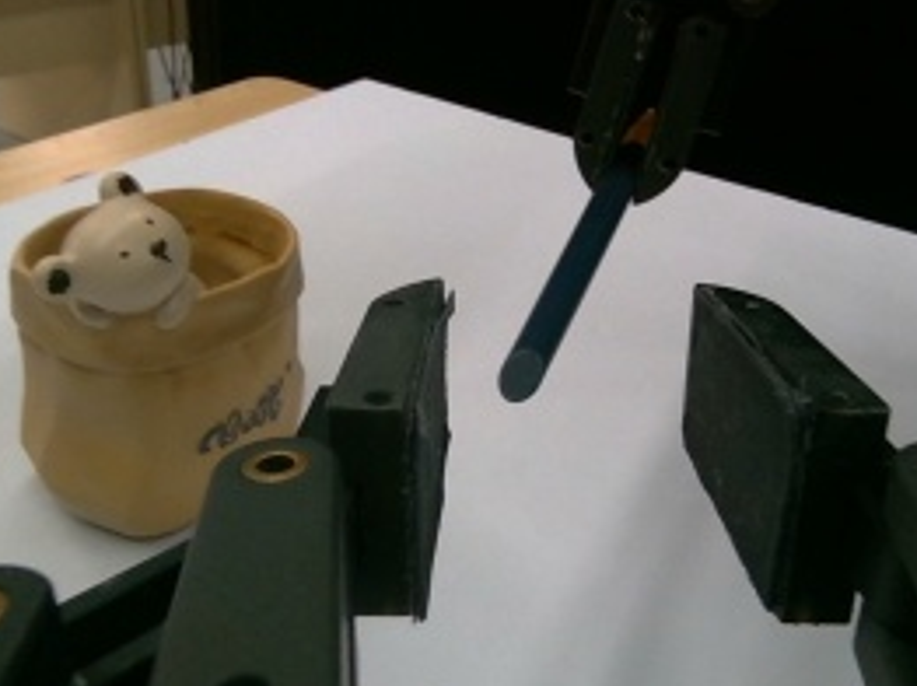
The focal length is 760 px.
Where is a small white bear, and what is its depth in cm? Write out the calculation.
Position in the image: (120, 271)
Edge pixels: (75, 227), (188, 314)
Size in the image = √((188 - 75)² + (314 - 227)²) = 143 px
Actual size ≈ 3.2 cm
Distance = focal length · actual size / size in the image = 760 · 3.2 / 143 = 17.0 cm
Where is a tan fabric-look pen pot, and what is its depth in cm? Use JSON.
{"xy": [152, 393], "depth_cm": 19.7}
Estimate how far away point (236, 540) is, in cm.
6.2
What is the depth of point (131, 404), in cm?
19.7
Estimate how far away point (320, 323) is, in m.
0.329
